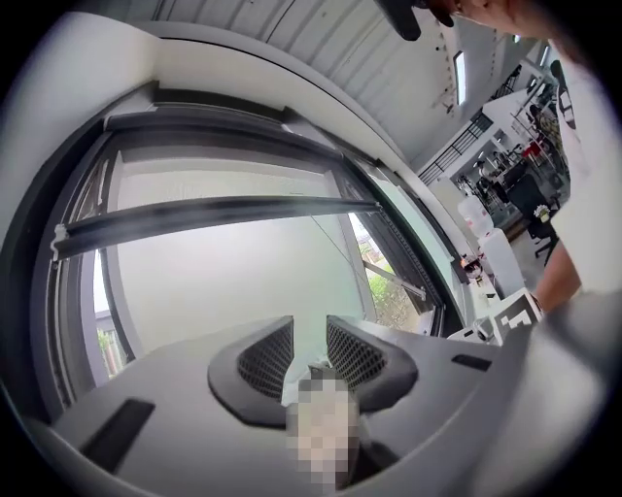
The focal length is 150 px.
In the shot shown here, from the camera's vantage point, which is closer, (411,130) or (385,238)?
(385,238)

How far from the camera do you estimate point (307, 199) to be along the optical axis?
27.8cm

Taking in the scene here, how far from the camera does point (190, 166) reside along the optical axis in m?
0.31

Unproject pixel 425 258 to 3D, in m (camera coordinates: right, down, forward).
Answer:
(0.434, 0.044, 0.464)

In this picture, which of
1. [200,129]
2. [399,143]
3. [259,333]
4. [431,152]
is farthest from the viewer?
[431,152]

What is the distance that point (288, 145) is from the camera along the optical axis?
43.7 centimetres

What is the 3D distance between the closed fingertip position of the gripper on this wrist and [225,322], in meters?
0.32

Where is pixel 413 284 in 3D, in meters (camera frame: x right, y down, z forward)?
(0.412, 0.151, 0.498)

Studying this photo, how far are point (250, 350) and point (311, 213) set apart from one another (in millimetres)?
254

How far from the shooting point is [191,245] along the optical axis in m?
0.30

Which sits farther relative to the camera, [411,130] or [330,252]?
[411,130]

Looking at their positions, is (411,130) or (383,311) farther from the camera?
(411,130)

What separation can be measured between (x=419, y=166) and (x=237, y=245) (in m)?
4.42

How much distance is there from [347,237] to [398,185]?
180.7cm

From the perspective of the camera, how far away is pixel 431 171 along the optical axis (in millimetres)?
2877

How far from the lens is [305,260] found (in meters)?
0.51

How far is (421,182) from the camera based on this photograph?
231.9 centimetres

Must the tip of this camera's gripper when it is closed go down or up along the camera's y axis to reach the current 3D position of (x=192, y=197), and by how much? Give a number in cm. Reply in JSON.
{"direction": "up", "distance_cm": 18.3}

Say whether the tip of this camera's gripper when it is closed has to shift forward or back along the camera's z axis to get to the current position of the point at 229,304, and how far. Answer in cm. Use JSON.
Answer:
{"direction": "forward", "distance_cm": 21.4}

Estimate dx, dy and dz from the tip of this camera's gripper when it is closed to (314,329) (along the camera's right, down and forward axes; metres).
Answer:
(0.010, 0.227, 0.346)

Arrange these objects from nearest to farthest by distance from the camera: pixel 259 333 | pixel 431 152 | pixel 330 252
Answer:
pixel 259 333, pixel 330 252, pixel 431 152

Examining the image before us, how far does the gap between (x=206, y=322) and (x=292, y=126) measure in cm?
117.0

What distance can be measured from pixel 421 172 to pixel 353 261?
4100 millimetres

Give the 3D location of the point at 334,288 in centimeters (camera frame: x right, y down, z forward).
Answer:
(10.1, 16.6, 56.2)

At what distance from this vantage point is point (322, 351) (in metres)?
0.45

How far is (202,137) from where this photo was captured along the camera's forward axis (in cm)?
27.5

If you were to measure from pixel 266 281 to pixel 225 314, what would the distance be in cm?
13.9
